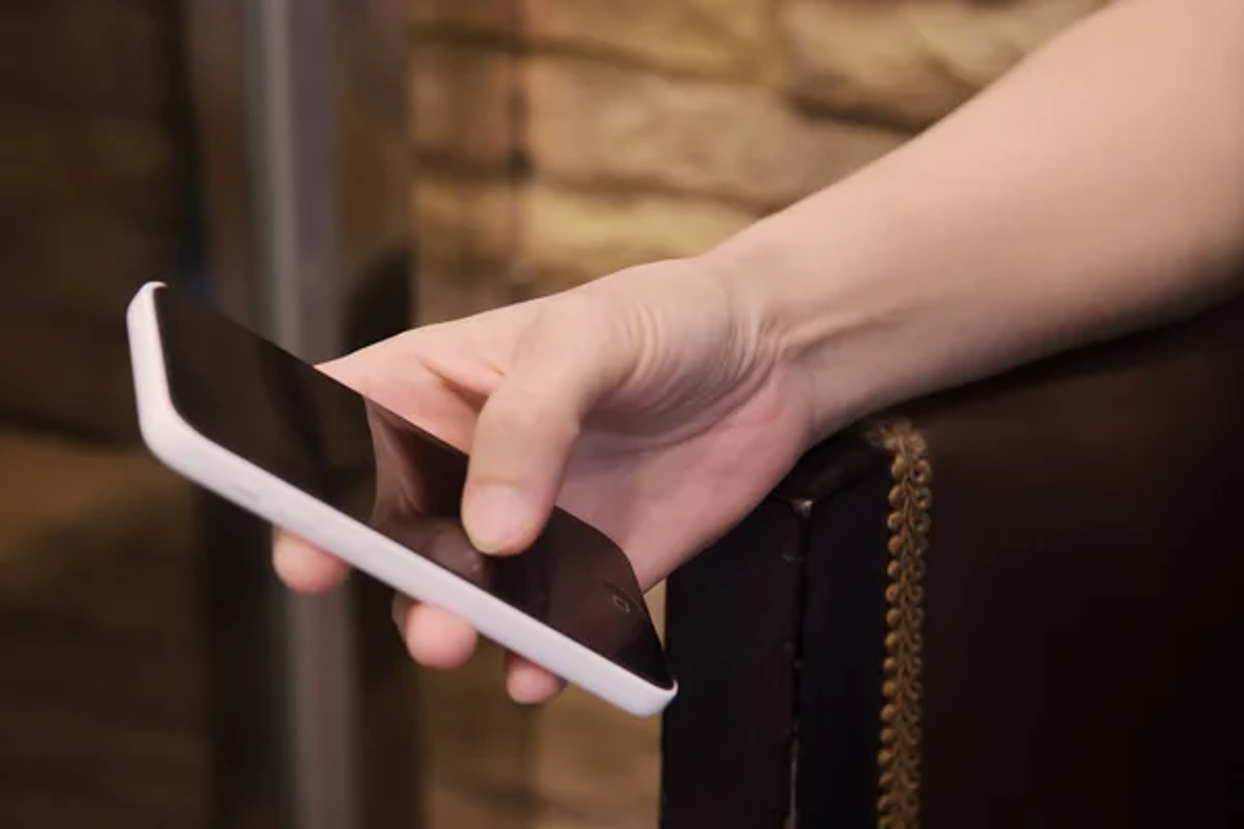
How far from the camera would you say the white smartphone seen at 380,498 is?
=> 43.3 cm.
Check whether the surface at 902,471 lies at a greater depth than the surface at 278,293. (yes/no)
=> No.
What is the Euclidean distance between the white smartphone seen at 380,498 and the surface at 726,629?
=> 8.8 cm.
